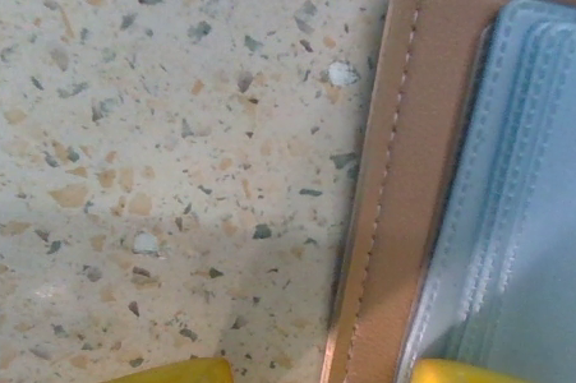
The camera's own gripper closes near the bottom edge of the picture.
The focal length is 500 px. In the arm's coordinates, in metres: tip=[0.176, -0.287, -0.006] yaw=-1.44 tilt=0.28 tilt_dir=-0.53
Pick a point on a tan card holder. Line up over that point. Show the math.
Tan card holder: at (445, 4)
Going straight down, the gripper lands at: (322, 381)
Offset right in the picture ≈ 0.018 m
Offset up in the picture ≈ 0.066 m
Picture right, in the arm's axes = (cos(yaw), sin(yaw)) = (cos(-1.44), sin(-1.44)) = (0.130, -0.991)
Picture up, in the arm's axes = (-sin(yaw), cos(yaw)) = (0.991, 0.130)
Move = offset right * picture right + offset up * picture up = 0.018 * (0.130, -0.991) + 0.066 * (0.991, 0.130) = (0.068, -0.009) m
New position = tip + move = (0.176, -0.287) + (0.068, -0.009) = (0.244, -0.296) m
Length of the move = sqrt(0.068^2 + (-0.009)^2) = 0.069 m
Lined up already (within 0.02 m)? 0.069 >= 0.02, so no
